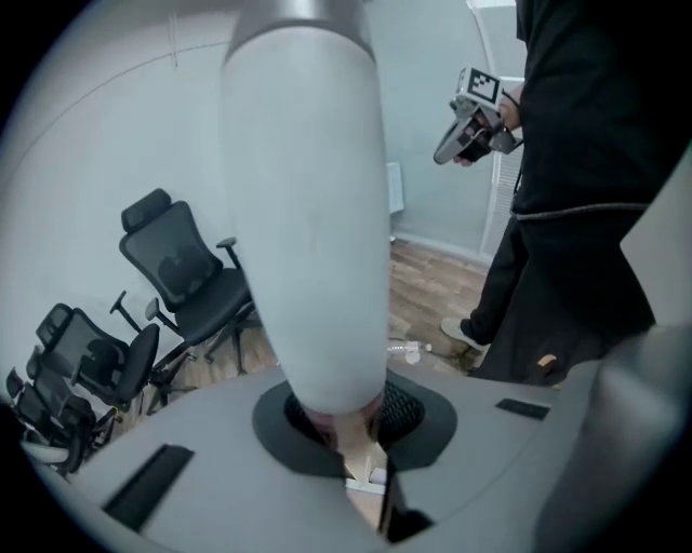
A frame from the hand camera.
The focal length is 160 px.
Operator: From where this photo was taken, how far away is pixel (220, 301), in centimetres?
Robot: around 72.3 cm
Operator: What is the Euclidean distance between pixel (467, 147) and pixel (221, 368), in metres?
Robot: around 1.547 m
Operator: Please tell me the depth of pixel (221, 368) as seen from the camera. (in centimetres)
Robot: around 86.5 cm
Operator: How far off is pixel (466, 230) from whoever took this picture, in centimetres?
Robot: around 115.9 cm
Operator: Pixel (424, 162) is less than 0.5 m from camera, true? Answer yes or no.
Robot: no
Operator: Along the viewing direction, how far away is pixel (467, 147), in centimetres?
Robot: around 21.6 cm
